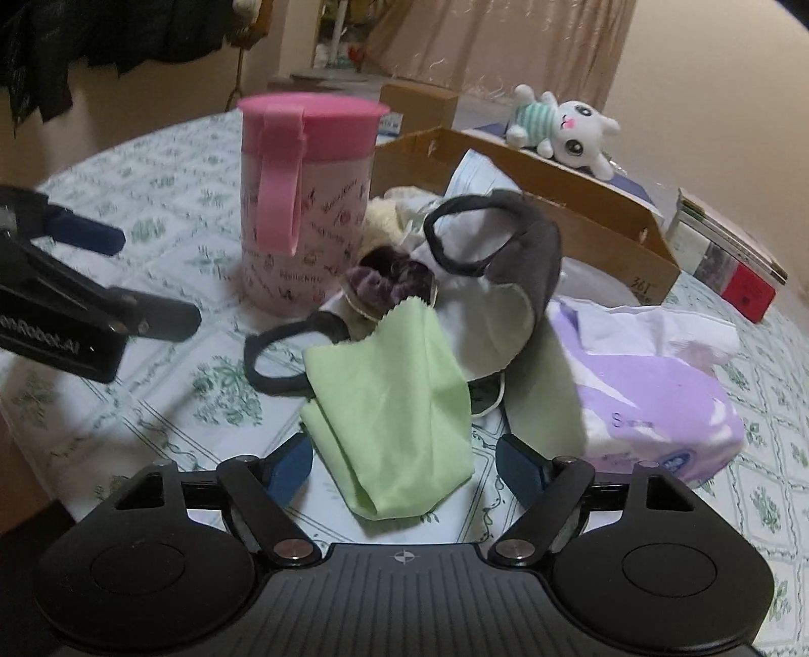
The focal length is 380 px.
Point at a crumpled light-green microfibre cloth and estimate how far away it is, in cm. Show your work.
Pixel: (392, 405)
Opposite edges: (319, 455), (466, 381)
Apparent size = √((466 - 319)² + (455 - 381)²) = 165 px
True size ≈ 7.8 cm
Depth = focal length · true size / apparent size = 380 · 7.8 / 165 = 18.0 cm
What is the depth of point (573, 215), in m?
0.31
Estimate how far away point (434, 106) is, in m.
0.56
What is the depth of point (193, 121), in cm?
54.5
